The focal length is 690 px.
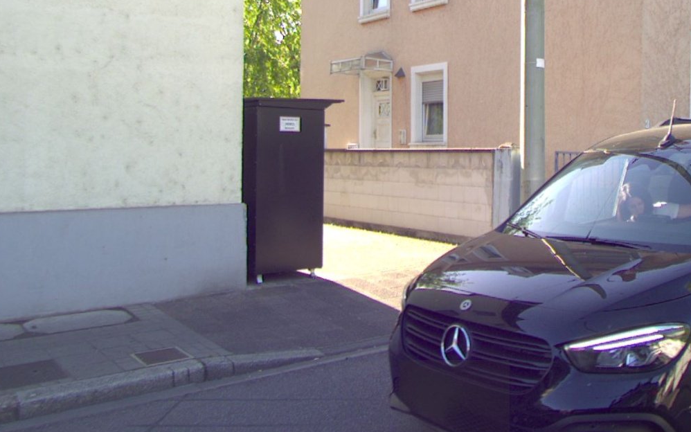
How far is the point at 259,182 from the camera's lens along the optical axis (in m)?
7.42

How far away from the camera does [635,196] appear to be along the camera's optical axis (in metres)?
4.69

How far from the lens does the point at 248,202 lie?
24.8 ft

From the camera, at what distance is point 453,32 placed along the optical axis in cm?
1535

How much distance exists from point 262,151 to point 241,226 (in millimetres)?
801

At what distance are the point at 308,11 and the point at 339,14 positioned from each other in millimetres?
1746

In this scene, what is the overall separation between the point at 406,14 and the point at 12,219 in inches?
487

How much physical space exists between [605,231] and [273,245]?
4605 millimetres

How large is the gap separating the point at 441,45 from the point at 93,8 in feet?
34.6

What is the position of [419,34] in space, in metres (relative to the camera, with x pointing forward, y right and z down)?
(16.32, 1.80, -4.23)

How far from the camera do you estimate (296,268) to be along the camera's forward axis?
27.6 ft

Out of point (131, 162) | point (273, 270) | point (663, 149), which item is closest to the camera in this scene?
point (663, 149)

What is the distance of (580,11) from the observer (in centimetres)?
1247

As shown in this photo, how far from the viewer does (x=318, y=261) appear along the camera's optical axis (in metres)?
8.89

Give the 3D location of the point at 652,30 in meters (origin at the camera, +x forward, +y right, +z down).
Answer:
(11.54, 5.45, -3.16)

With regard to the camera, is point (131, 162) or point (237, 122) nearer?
point (131, 162)

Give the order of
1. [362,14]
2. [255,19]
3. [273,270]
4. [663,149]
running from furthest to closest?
1. [255,19]
2. [362,14]
3. [273,270]
4. [663,149]

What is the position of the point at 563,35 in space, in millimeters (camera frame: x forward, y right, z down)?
(12826, 4241, -3368)

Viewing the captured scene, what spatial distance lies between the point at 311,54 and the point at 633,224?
1738 centimetres

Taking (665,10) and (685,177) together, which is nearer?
(685,177)

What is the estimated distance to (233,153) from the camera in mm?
7273

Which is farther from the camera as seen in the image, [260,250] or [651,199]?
[260,250]

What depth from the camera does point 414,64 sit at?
16547 millimetres
